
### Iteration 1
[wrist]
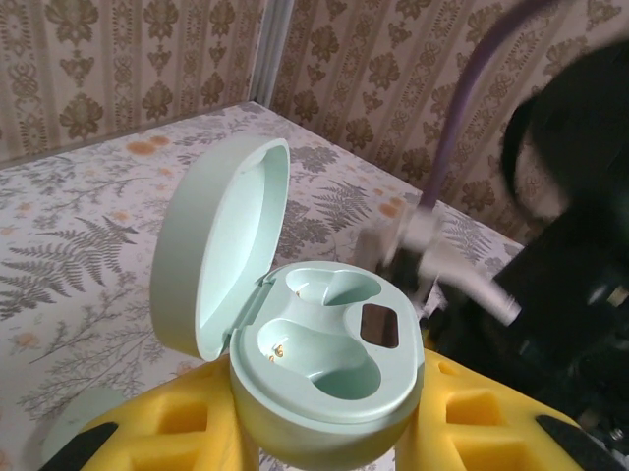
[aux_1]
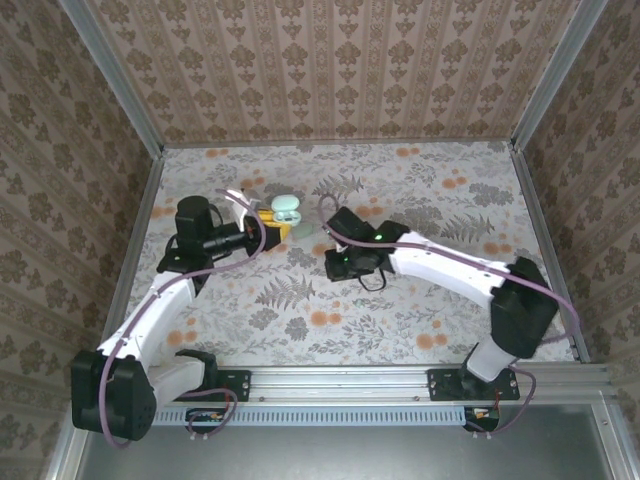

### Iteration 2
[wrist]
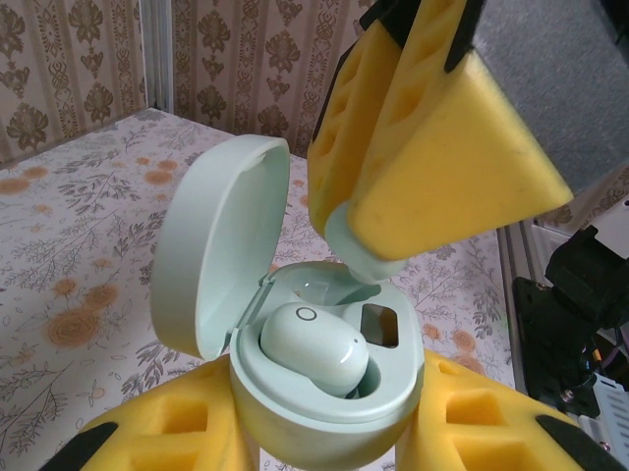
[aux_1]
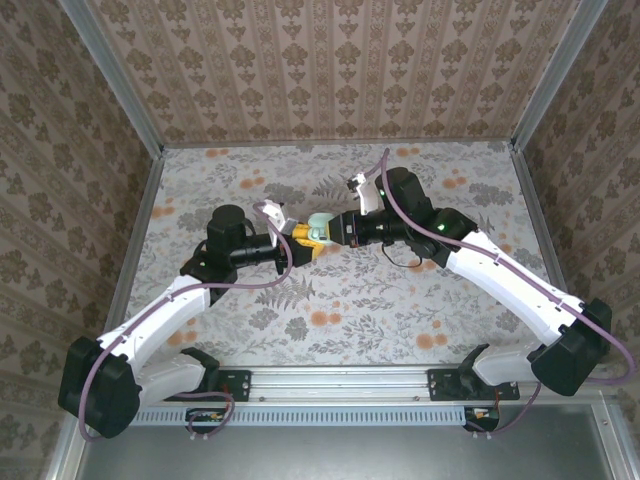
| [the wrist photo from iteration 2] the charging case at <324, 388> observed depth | 6.7 centimetres |
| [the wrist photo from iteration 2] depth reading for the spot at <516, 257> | 60.6 centimetres |
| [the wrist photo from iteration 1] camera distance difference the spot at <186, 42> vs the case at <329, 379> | 57.8 centimetres |
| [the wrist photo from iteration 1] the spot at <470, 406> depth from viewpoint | 6.9 centimetres |
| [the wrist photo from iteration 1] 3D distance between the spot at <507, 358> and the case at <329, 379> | 13.2 centimetres |
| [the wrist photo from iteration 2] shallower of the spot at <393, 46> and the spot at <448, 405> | the spot at <448, 405> |
